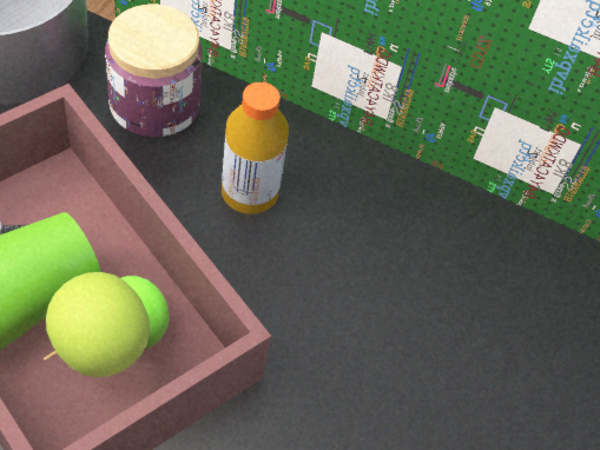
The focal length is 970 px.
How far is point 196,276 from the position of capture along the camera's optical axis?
0.781m

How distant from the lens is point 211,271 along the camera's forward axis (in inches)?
30.09

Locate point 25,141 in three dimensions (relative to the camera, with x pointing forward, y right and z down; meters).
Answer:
(0.856, -0.243, -0.073)

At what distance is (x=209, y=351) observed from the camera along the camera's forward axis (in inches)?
31.70

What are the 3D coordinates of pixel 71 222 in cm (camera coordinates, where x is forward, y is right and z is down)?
(77.2, -18.2, -0.2)

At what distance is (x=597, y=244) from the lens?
91.4 centimetres

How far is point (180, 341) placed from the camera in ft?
2.649

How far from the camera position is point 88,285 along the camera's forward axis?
27.18 inches

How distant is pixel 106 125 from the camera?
0.927m

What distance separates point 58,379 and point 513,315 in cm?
39.3

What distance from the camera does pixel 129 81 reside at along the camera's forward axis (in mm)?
861

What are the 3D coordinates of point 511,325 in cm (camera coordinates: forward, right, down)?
(85.5, 18.4, 8.8)

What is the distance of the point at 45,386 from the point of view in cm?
77.2
